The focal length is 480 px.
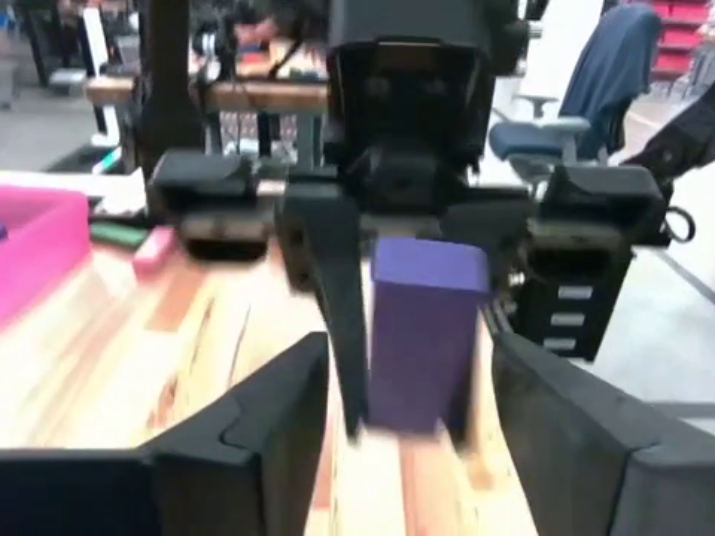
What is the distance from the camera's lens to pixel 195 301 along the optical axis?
0.477 meters

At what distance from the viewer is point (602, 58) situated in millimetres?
1994

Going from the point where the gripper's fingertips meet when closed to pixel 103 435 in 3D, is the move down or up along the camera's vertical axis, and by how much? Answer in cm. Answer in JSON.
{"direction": "down", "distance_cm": 9.4}

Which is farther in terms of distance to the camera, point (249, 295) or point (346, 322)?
point (249, 295)

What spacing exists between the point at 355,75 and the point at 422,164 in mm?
40

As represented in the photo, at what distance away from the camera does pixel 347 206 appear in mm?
169

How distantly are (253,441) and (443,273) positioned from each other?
0.197 feet

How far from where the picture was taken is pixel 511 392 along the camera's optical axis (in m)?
0.092

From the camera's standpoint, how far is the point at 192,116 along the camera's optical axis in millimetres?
542

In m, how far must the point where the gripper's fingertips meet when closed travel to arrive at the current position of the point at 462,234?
0.067

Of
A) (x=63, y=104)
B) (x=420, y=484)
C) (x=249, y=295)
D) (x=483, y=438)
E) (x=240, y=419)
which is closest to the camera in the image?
(x=240, y=419)

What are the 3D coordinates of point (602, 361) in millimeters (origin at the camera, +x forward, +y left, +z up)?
(1715, -890, -338)

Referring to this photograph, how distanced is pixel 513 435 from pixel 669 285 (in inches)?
100.86

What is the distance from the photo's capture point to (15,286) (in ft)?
1.458

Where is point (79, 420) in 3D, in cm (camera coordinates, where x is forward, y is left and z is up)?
(34.1, 19.5, -10.7)

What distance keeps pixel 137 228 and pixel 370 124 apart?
1.633ft

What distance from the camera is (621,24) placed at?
74.58 inches

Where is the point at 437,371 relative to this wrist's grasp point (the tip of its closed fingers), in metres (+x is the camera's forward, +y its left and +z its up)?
(0.007, -0.006, -0.005)

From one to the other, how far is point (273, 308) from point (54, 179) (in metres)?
0.485

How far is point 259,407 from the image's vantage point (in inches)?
2.76

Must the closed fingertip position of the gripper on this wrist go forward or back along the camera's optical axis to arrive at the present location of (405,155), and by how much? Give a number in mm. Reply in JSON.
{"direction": "forward", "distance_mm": 68}

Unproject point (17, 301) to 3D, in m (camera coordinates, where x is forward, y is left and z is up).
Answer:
(0.449, 0.313, -0.031)

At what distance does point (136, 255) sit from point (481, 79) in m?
0.464

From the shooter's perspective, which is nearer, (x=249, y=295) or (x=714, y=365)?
(x=249, y=295)

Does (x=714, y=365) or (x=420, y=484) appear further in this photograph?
(x=714, y=365)

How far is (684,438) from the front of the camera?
6.0 cm

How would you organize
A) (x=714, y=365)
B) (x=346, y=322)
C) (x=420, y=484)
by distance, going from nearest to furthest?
(x=346, y=322) < (x=420, y=484) < (x=714, y=365)
